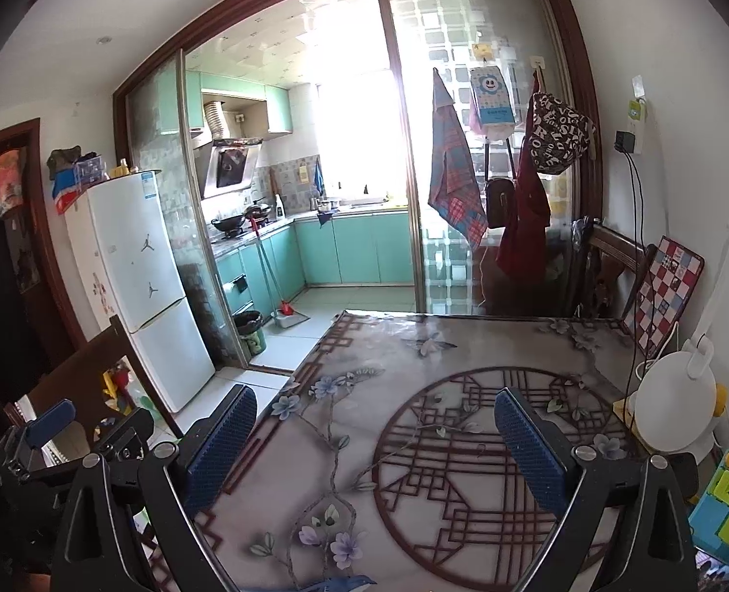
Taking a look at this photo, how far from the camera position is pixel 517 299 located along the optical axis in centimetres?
115.8

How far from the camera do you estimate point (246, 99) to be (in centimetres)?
233.5

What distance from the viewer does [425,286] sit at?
1330 millimetres

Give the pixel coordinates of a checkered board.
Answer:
(667, 291)

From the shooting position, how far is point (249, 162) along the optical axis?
2665mm

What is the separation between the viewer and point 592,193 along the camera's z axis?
0.842m

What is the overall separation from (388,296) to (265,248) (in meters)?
1.181

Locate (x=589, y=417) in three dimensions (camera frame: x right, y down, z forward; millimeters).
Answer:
(384, 207, 375)

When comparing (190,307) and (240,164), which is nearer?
(190,307)

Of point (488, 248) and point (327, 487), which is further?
point (488, 248)

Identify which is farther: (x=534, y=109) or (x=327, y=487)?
(x=534, y=109)

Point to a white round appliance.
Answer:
[677,408]

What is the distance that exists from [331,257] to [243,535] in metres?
2.784

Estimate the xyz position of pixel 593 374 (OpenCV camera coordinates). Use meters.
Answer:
(0.463, 0.157, 0.463)

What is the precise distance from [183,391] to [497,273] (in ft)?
6.314

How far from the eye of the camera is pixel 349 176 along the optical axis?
10.101 ft

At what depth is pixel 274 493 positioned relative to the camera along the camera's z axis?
1.180 ft

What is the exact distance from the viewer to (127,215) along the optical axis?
122.2 cm

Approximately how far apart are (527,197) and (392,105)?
2386 millimetres
